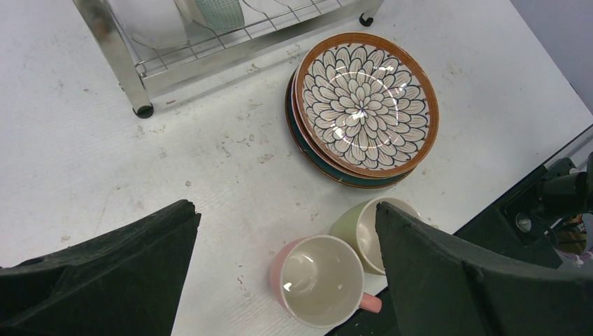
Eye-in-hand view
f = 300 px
Assuming the fingertips can cover 360mm in a straight line, is the green mug at pixel (352, 229) too far for them to reach?
1: No
2: Yes

1

Along the camera's axes, how far is it from the plate at pixel (363, 87) to the green mug at pixel (352, 229) in each of left/right, up/down and forward/back?
1: 39mm left, 178mm down and 123mm back
2: 39mm left, 178mm up and 123mm back
3: 39mm right, 178mm down and 123mm back
4: 39mm right, 178mm up and 123mm back

1

To get to the pink mug at pixel (315, 269), does the plate at pixel (363, 87) need to travel up or down in the frame?
1: up
2: down

2

